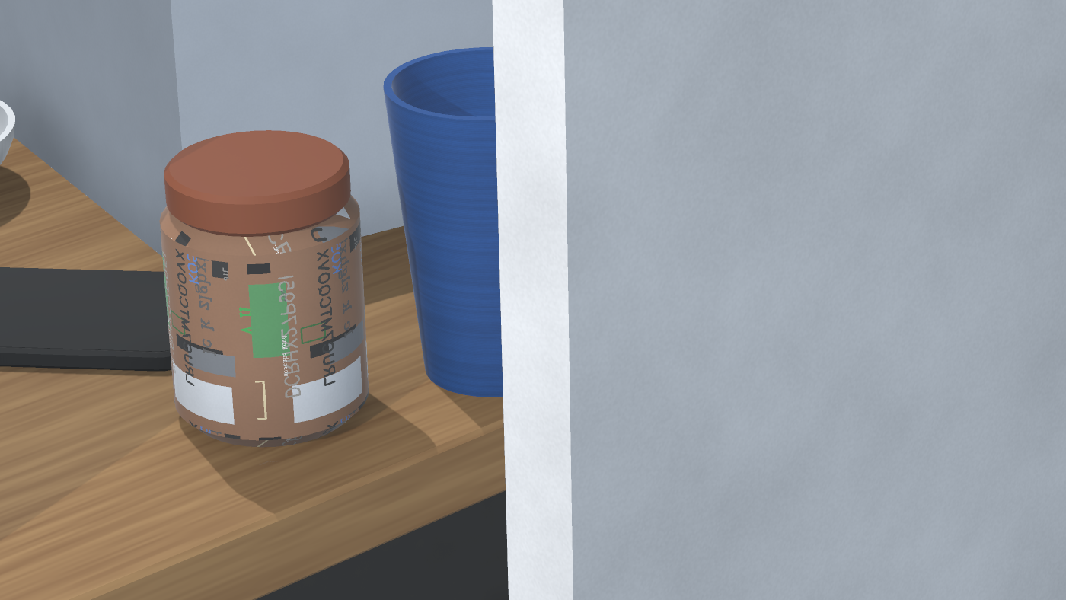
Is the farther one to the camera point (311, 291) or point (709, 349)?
point (311, 291)

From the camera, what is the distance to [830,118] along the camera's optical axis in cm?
57.0

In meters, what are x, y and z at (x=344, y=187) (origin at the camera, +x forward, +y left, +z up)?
(1.003, 0.066, 0.039)

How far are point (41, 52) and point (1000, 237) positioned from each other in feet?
2.308

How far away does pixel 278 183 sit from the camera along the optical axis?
991mm

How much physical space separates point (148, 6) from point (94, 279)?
0.111 m

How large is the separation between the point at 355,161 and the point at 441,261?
155mm

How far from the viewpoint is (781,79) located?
1.827 feet

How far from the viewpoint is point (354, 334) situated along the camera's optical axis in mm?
1022

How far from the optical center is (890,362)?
23.96 inches

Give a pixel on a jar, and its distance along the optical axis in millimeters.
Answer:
(264, 288), 991 millimeters

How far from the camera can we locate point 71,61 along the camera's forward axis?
121.4 cm

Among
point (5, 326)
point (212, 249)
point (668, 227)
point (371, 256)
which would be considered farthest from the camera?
point (371, 256)

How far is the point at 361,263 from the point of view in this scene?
3.356ft

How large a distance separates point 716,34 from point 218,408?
19.86 inches

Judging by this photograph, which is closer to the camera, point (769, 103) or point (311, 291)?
point (769, 103)

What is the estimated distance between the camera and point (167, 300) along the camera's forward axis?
101.9 cm

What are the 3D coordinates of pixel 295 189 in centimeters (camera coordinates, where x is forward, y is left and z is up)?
(98.7, 8.2, 3.8)
